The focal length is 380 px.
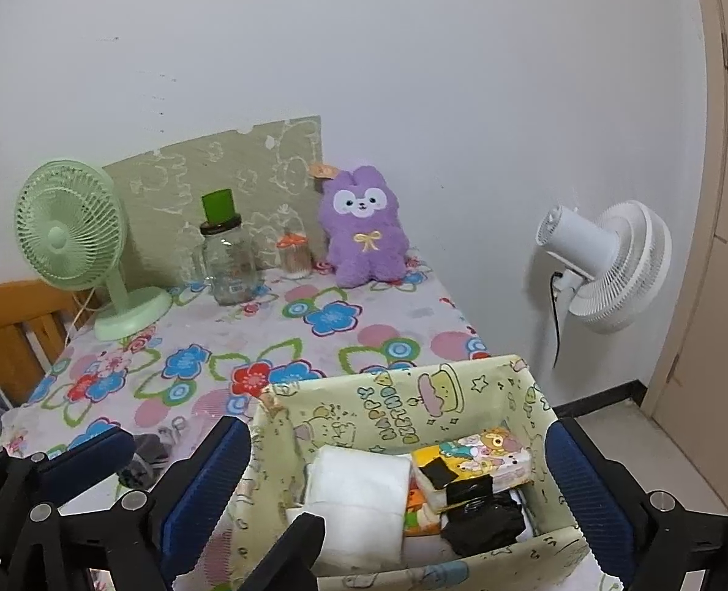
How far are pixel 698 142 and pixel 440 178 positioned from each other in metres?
0.847

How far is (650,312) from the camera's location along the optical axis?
3.130 ft

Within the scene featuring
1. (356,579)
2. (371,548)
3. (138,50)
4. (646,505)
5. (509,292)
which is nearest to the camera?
(646,505)

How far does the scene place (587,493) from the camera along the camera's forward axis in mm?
74

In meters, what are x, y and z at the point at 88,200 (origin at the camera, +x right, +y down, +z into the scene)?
(-0.400, -0.141, 0.426)

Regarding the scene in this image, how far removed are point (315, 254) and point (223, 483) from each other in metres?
0.670

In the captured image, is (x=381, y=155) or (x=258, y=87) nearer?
(x=258, y=87)

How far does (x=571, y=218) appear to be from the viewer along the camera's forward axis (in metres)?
0.611

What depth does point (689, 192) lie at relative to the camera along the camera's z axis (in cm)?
77.9

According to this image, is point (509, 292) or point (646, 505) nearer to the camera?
point (646, 505)

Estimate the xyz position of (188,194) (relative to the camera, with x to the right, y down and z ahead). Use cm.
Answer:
(-33.9, -19.7, 65.4)

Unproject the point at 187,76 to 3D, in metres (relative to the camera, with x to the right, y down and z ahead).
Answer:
(-0.332, -0.403, 0.555)

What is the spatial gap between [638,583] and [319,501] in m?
0.212

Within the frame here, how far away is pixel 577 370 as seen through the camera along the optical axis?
101.8 cm

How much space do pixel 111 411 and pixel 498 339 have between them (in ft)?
2.768

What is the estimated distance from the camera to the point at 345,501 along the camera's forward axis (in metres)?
0.214

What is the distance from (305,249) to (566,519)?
579 millimetres

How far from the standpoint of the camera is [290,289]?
63.9 centimetres

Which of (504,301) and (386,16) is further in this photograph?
(504,301)

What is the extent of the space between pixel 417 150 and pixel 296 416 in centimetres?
57.3

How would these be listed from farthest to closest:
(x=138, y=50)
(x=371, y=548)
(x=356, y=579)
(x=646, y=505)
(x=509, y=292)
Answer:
1. (x=509, y=292)
2. (x=138, y=50)
3. (x=371, y=548)
4. (x=356, y=579)
5. (x=646, y=505)

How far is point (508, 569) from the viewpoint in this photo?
13.5cm

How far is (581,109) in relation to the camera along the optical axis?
26.22 inches
